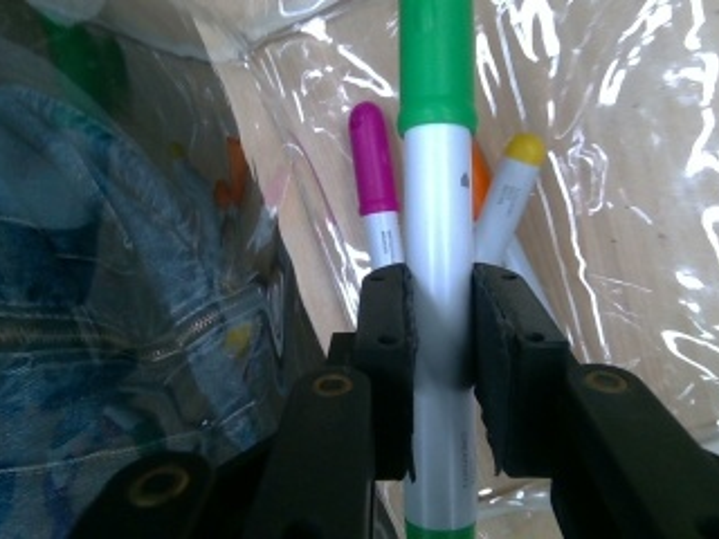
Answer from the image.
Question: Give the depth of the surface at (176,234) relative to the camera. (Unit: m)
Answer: 0.268

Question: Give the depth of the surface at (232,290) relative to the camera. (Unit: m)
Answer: 0.260

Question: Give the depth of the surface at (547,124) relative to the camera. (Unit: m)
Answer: 0.200

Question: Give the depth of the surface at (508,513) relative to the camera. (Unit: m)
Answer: 0.226

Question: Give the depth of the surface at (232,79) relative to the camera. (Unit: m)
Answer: 0.220

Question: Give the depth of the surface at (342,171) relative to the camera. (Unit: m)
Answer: 0.217

